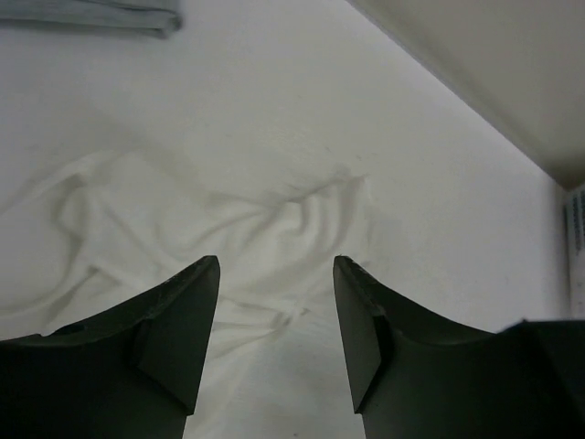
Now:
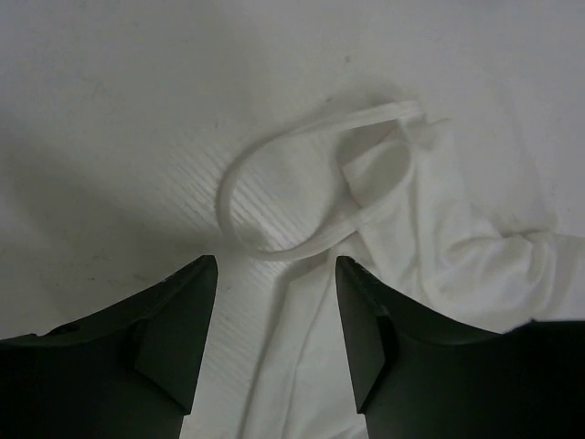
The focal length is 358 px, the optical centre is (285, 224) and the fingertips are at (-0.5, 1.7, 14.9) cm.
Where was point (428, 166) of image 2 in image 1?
[113, 195]
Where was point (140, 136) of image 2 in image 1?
out of view
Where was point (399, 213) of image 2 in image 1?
[117, 238]
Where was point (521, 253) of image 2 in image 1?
[281, 215]
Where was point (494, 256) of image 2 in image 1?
[257, 226]
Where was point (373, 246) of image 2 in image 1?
[112, 271]
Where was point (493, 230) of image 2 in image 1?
[255, 207]
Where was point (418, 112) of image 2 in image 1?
[96, 160]
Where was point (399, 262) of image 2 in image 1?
[143, 271]
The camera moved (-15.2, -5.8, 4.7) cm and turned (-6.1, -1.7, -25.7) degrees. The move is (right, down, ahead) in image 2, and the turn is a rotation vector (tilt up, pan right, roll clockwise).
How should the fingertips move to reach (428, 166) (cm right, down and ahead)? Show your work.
Match in image 1: (113, 195)
Lens distortion: small
Corrected for the turn = (113, 195) rotated by (6.1, 1.7, 25.7) degrees = (160, 87)
Disparity in x = 160 - 428 = -268 px
Pixels from centre = 160 - 285 = -125 px
Depth = (focal length × move right - pixels from centre × move ahead) / disparity = (358 × (-15.2) - (-125) × 4.7) / (-268) = (-5441.6 - (-587.5)) / (-268) = -4854.1 / (-268) = 18.1 cm
Right of the camera = (x - centre x) × depth / focal length = (428 - 285) × 18.1 / 358 = 7.2 cm
Down from the camera = (y - centre y) × depth / focal length = (166 - 224) × 18.1 / 358 = -2.9 cm
Offset = (right, down, depth) - fingertips = (7.2, -2.9, 18.1) - (-0.5, 1.7, 14.9) = (7.7, -4.6, 3.2) cm
Would the fingertips close on that exact spot? no
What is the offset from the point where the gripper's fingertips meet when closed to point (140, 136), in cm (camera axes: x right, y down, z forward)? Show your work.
Match in image 1: out of view, so can't triangulate
Depth ≈ 13.8 cm
Right of the camera = (x - centre x) × depth / focal length = (140 - 285) × 13.8 / 358 = -5.6 cm
Down from the camera = (y - centre y) × depth / focal length = (136 - 224) × 13.8 / 358 = -3.4 cm
Offset = (right, down, depth) - fingertips = (-5.6, -3.4, 13.8) - (-0.5, 1.7, 14.9) = (-5.1, -5.1, -1.1) cm
Would the fingertips close on that exact spot? no
